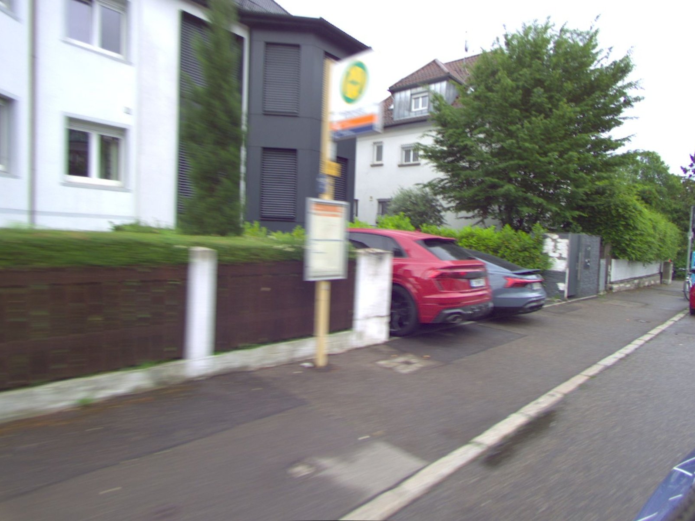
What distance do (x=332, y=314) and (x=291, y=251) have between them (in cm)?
118

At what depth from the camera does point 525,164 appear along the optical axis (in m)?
15.0

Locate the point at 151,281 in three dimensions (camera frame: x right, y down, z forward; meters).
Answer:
(-1.87, 0.20, 4.10)

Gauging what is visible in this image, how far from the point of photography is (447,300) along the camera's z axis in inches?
247

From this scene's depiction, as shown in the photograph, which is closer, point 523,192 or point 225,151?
point 225,151

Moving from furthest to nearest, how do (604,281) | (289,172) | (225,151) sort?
(604,281)
(289,172)
(225,151)

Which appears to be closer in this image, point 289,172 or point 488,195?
point 289,172

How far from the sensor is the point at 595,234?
1644 centimetres

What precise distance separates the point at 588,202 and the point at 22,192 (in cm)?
1765

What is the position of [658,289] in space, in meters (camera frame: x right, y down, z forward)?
(12.90, 1.15, 18.11)

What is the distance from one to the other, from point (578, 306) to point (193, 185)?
10121 millimetres

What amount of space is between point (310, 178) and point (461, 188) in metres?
6.35

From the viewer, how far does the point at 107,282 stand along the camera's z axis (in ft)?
11.8

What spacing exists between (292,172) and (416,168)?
35.9ft

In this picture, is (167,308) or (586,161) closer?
(167,308)

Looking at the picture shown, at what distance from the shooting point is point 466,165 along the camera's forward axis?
56.4ft

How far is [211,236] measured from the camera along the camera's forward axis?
475cm

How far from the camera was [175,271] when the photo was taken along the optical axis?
4.04m

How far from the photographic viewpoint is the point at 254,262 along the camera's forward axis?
462 centimetres

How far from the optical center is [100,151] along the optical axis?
11.4 meters

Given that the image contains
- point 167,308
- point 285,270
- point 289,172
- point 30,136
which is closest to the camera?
point 167,308

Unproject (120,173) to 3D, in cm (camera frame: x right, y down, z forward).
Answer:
(-585, -216, 1097)

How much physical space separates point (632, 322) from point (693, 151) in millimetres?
71310
